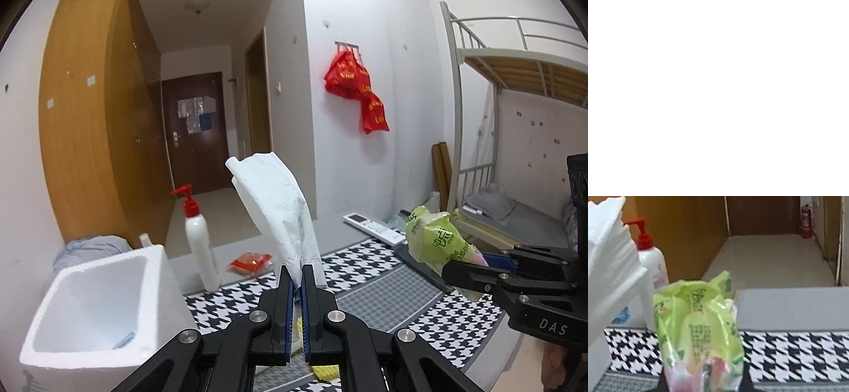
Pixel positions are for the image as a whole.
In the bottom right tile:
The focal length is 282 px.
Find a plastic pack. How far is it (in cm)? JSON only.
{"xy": [699, 336], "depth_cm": 11.4}
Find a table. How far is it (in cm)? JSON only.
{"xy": [819, 350], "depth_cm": 39.1}
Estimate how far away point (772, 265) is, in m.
2.81
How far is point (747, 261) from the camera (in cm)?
296.9
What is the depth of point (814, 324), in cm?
45.7
